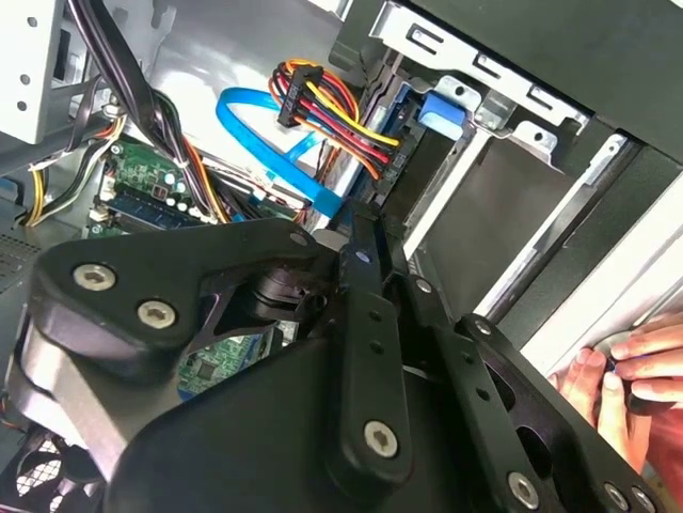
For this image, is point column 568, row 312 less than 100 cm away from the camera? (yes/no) Yes
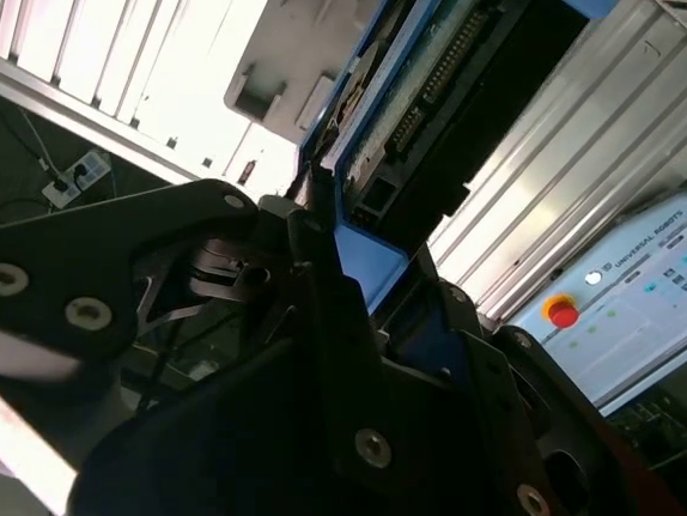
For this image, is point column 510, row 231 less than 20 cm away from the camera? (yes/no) No
